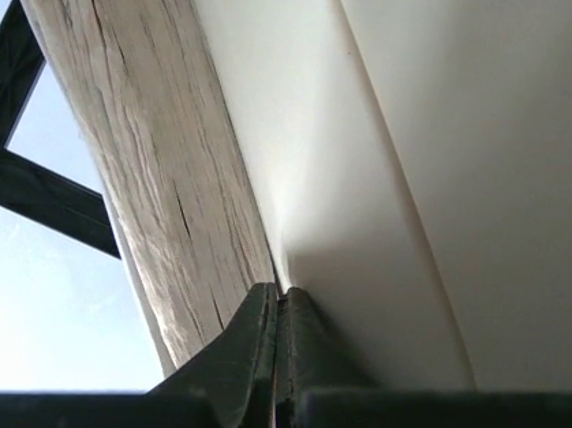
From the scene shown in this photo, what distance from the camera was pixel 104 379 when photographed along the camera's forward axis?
63.0 centimetres

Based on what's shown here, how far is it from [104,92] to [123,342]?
490mm

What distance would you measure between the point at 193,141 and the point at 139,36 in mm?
34

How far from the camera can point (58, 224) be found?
286 mm

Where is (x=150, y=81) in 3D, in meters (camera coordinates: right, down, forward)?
(-0.040, -0.040, 0.177)

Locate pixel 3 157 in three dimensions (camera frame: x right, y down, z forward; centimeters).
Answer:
(-13.6, -2.7, 28.5)

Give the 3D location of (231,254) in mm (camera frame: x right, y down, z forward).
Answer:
(-17, 12, 179)

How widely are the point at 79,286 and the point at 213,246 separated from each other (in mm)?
433

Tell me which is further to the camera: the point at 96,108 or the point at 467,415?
the point at 96,108

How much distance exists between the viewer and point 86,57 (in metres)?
0.174

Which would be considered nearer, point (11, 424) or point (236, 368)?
point (11, 424)

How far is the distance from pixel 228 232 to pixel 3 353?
48.4 centimetres

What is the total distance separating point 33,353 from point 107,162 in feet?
1.557

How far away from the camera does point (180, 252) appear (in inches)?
6.91

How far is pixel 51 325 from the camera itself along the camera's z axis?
0.574 meters

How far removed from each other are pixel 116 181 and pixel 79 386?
51.4 centimetres

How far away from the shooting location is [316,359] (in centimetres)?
9.3

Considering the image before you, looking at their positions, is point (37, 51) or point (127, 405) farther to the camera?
point (37, 51)

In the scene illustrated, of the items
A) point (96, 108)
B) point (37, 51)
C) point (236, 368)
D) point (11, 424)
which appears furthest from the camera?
point (37, 51)

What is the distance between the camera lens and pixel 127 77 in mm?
175

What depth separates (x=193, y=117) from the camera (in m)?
0.179

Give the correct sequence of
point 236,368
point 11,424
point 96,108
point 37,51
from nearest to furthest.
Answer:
point 11,424 < point 236,368 < point 96,108 < point 37,51

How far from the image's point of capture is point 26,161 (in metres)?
0.287
